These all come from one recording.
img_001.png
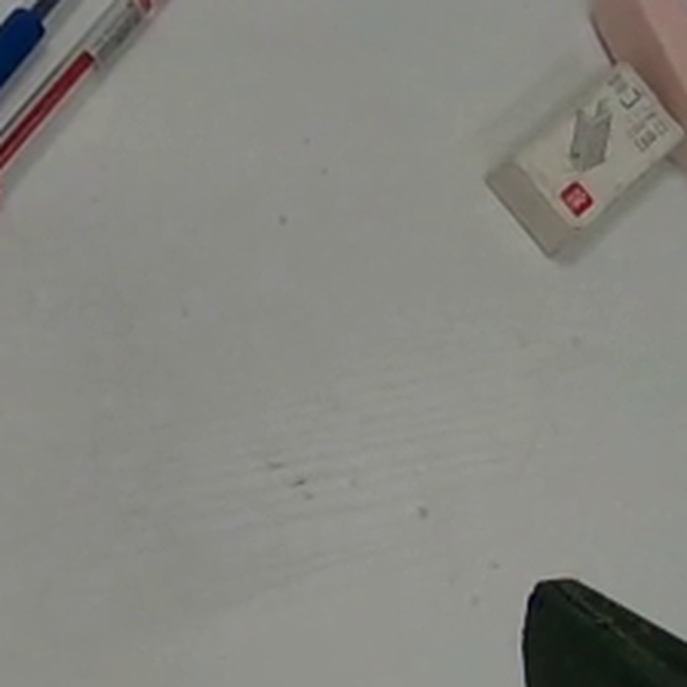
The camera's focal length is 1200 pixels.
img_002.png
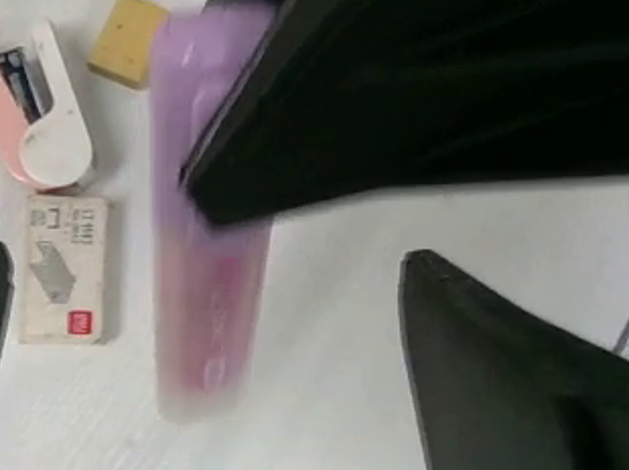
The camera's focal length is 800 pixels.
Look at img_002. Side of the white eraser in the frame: left.
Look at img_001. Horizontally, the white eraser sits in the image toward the right.
